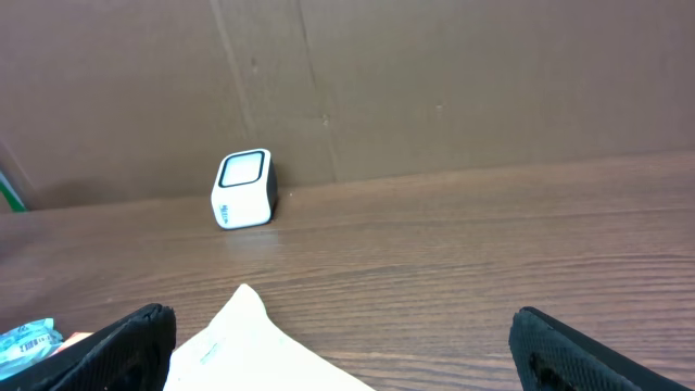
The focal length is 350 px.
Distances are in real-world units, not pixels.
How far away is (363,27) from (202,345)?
481mm

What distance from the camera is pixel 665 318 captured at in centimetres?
28.6

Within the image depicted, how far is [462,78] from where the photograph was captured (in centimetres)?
55.1

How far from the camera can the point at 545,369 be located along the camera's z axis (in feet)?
0.261

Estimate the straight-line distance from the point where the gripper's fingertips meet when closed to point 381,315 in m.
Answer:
0.266

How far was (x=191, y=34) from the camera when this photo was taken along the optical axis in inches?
23.43

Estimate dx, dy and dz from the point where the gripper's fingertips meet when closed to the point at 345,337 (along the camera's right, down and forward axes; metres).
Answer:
(0.002, 0.099, 0.234)

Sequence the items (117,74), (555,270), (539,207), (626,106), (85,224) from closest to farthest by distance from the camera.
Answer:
(555,270) → (539,207) → (626,106) → (117,74) → (85,224)

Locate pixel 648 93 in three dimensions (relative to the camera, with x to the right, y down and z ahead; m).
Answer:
(0.448, -0.147, 0.513)

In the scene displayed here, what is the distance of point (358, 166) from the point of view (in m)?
0.650

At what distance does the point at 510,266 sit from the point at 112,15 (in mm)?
737

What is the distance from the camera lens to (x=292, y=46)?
0.574 m

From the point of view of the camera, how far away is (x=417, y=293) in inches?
14.26

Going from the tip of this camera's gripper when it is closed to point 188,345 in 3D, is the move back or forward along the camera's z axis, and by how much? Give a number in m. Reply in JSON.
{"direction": "forward", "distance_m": 0.212}

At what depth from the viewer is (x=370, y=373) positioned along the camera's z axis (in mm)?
290

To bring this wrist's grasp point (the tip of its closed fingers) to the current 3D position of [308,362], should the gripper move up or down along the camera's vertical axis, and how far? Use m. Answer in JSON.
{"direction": "down", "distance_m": 0.098}

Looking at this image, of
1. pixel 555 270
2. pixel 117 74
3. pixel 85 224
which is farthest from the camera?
pixel 85 224

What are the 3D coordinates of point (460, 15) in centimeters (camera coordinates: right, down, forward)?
(17.0, -26.1, 51.2)

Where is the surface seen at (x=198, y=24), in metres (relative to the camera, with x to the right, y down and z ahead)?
(-0.244, -0.284, 0.585)

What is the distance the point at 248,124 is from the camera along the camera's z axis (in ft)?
2.138

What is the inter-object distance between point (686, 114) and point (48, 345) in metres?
0.869

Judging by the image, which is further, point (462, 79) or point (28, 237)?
point (28, 237)

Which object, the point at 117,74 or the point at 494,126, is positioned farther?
the point at 117,74

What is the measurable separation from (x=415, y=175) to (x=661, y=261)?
35.4 cm

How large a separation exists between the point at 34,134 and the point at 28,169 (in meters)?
0.109

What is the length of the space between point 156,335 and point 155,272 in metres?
0.465

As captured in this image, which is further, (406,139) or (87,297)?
(406,139)
